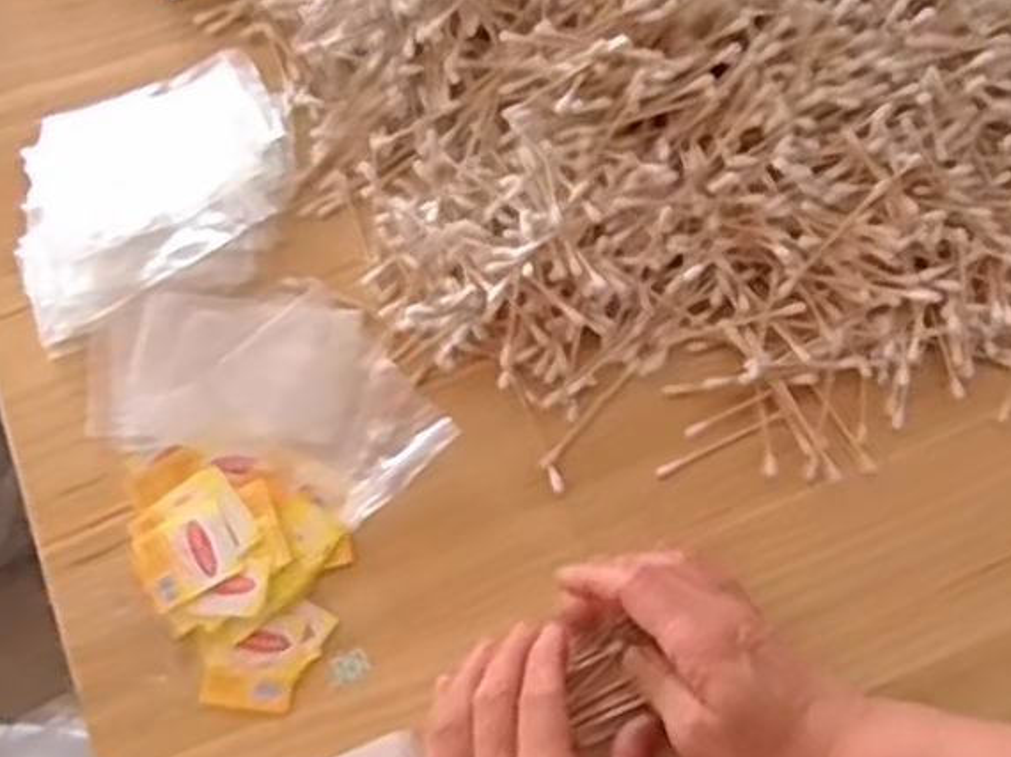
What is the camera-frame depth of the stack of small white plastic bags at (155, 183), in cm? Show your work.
Edges: (17, 248), (293, 146)
Actual span across the line of sight ≈ 14.3 cm
Span in the image = √((293 − 17)² + (248 − 146)²) = 294 px
Focal length ≈ 1200 px
Depth = focal length × actual span ÷ span in the image = 1200 × 14.3 ÷ 294 = 58.4 cm
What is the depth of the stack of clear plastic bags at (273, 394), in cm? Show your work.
Edges: (100, 332), (448, 446)
Actual span across the line of sight ≈ 16.9 cm
Span in the image = √((448 − 100)² + (446 − 332)²) = 366 px
Depth = focal length × actual span ÷ span in the image = 1200 × 16.9 ÷ 366 = 55.4 cm
